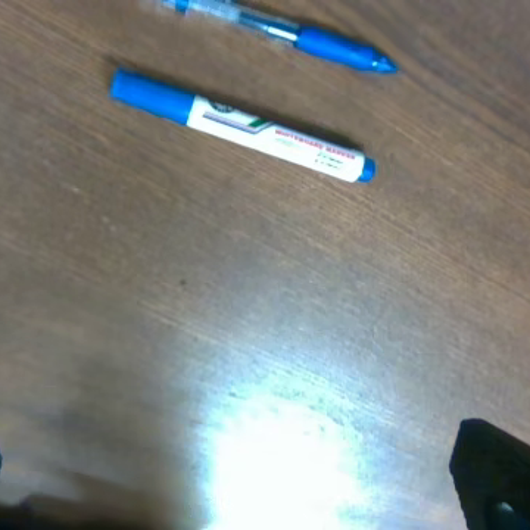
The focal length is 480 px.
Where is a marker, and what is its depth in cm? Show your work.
Location: (147, 94)
Endpoints: (112, 82), (375, 175)
Size in pixels = √((375 − 112)² + (175 − 82)²) = 279 px
Real size ≈ 13.9 cm
Depth = focal length × real size / size in pixels = 480 × 13.9 / 279 = 23.9 cm
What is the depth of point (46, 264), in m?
0.243
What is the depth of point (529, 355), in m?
0.309
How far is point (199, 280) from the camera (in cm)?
25.9
